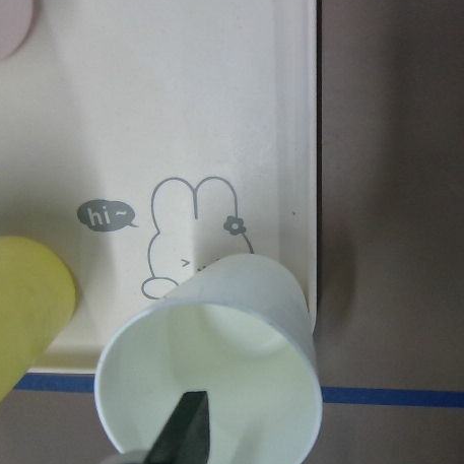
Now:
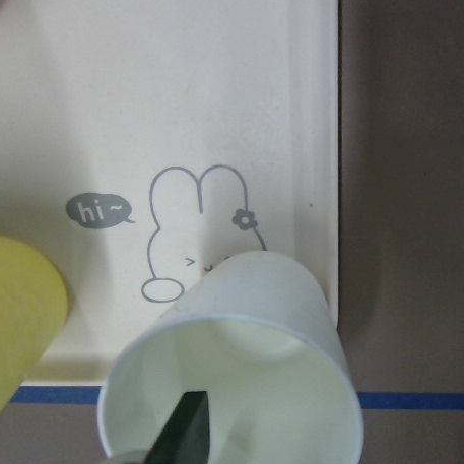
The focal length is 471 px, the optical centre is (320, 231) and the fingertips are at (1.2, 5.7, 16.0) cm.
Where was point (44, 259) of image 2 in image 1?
[56, 258]
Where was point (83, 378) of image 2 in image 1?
[85, 367]
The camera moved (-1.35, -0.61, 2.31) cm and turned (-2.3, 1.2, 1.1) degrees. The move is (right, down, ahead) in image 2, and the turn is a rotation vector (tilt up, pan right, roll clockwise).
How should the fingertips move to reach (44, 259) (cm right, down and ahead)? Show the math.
In image 1: (56, 258)
Lens distortion: small
Corrected for the turn = (56, 258) rotated by (2.3, -1.2, -1.1) degrees = (44, 244)
Shift in y = 244 - 259 = -15 px
Pixels from centre = 244 - 231 = 13 px
Depth = (focal length × move down - pixels from centre × move ahead) / shift = (471 × (-0.61) - 13 × 2.31) / (-15) = (-287.31 - 30.03) / (-15) = -317.34 / (-15) = 21.2 cm
Right of the camera = (x - centre x) × depth / focal length = (44 - 320) × 21.2 / 471 = -12.4 cm
Down from the camera = (y - centre y) × depth / focal length = (259 - 231) × 21.2 / 471 = 1.3 cm
From the fingertips = (right, down, depth) - fingertips = (-12.4, 1.3, 21.2) - (1.2, 5.7, 16.0) = (-13.6, -4.4, 5.2) cm
Is that point where the fingertips would close? no
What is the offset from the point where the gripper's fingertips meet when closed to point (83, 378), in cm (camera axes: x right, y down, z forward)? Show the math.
In image 1: (85, 367)
Lens distortion: small
Corrected for the turn = (85, 367) rotated by (2.3, -1.2, -1.1) degrees = (78, 353)
Shift in y = 353 - 378 = -25 px
Pixels from centre = 353 - 231 = 122 px
Depth = (focal length × move down - pixels from centre × move ahead) / shift = (471 × (-0.61) - 122 × 2.31) / (-25) = (-287.31 - 281.82) / (-25) = -569.13 / (-25) = 22.8 cm
Right of the camera = (x - centre x) × depth / focal length = (83 - 320) × 22.8 / 471 = -11.5 cm
Down from the camera = (y - centre y) × depth / focal length = (378 - 231) × 22.8 / 471 = 7.1 cm
From the fingertips = (right, down, depth) - fingertips = (-11.5, 7.1, 22.8) - (1.2, 5.7, 16.0) = (-12.7, 1.4, 6.8) cm
Is that point where the fingertips would close? no
